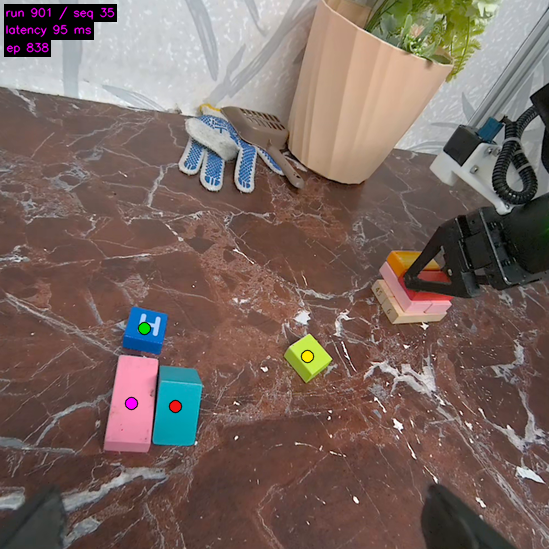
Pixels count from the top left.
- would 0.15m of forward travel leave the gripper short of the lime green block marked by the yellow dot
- Yes.
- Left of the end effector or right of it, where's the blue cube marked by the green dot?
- Pretty sure it's left.
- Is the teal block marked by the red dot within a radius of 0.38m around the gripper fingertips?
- Yes.
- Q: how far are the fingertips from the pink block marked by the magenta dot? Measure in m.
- Approximately 0.182m.
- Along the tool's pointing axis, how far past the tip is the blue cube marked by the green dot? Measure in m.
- Looks like 0.192m.
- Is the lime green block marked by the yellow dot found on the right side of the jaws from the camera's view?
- Yes.
